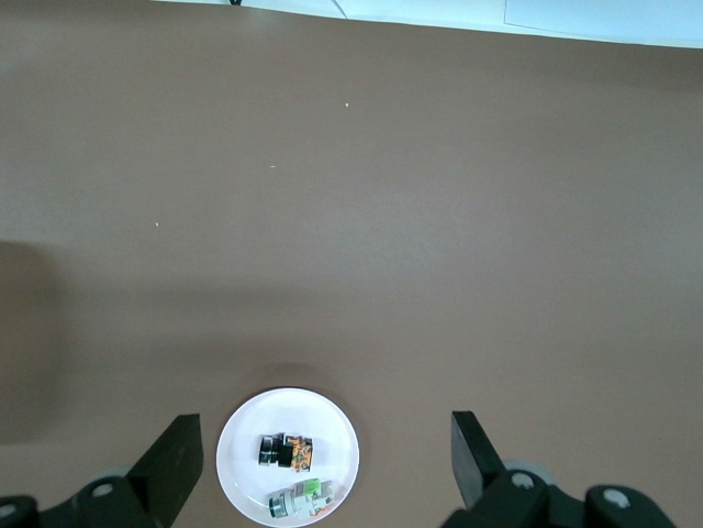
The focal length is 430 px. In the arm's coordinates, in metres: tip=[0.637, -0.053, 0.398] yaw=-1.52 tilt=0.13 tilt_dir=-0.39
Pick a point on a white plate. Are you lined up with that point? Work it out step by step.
White plate: pixel (291, 411)
Where the gripper would land: (326, 310)
Error right in the image ~ -0.048 m
Error up in the image ~ -0.134 m
Image right, in the arm's axes = (cos(yaw), sin(yaw)) = (cos(-1.52), sin(-1.52)) = (0.051, -0.999)
Image up, in the arm's axes = (-sin(yaw), cos(yaw)) = (0.999, 0.051)
Move = error right * image right + error up * image up = -0.048 * (0.051, -0.999) + (-0.134) * (0.999, 0.051) = (-0.136, 0.041) m
New position = tip + move = (0.637, -0.053) + (-0.136, 0.041) = (0.501, -0.012) m
Length of the move = sqrt((-0.136)**2 + 0.041**2) = 0.142 m
Lined up (within 0.02 m)? 0.142 >= 0.02, so no
